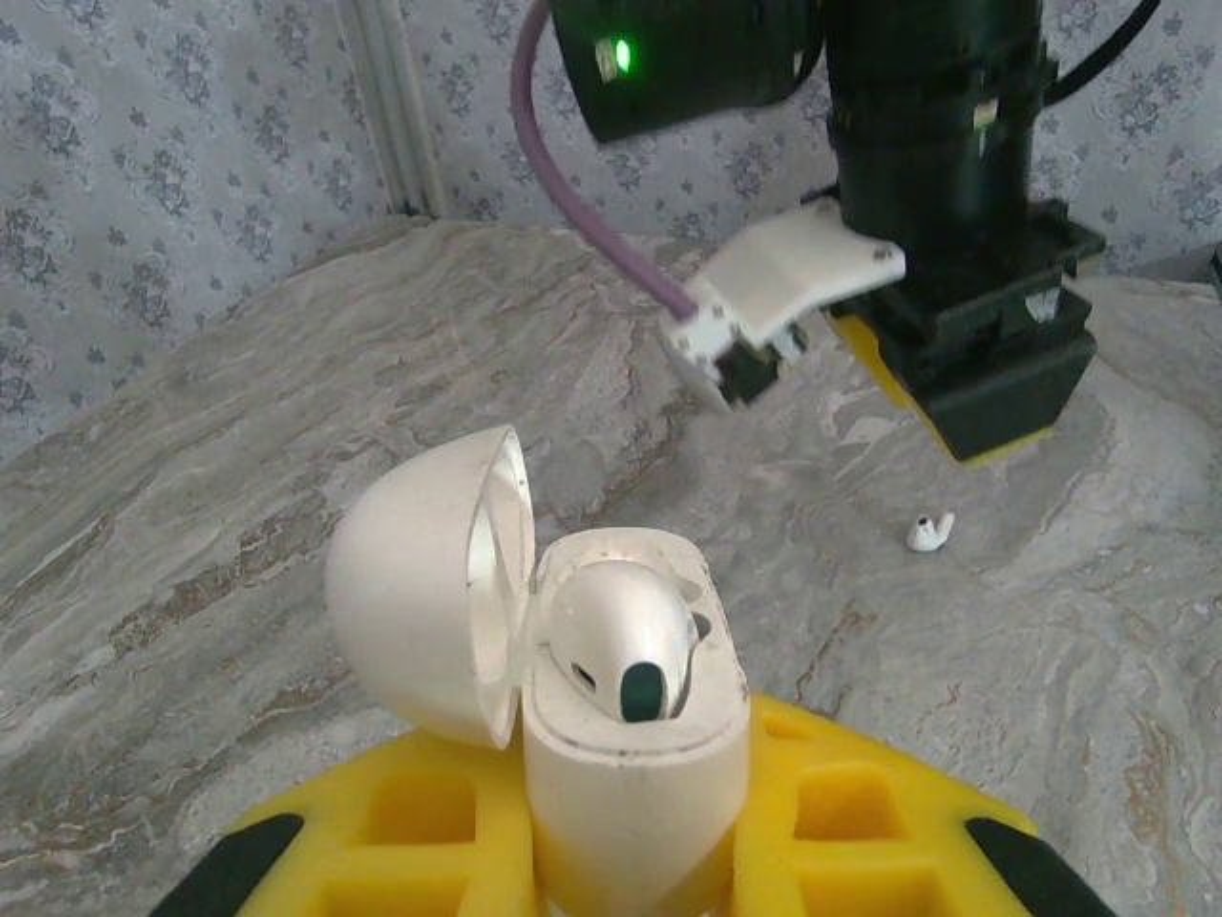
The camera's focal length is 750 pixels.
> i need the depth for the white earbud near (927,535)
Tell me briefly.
Around 34.6 centimeters.
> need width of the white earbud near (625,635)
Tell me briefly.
roughly 1.3 centimeters
